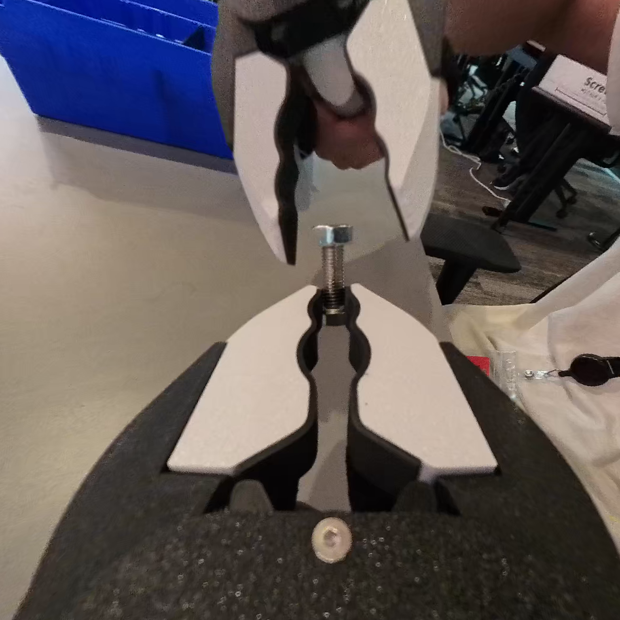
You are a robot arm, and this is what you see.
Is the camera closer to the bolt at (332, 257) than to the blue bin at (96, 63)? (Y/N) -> Y.
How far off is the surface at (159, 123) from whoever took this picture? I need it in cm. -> 37.0 centimetres.
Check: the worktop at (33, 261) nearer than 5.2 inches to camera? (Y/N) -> N.
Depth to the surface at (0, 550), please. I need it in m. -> 0.153 metres.
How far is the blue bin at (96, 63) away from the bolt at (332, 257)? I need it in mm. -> 353 millimetres.
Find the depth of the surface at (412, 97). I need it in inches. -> 4.6 inches.
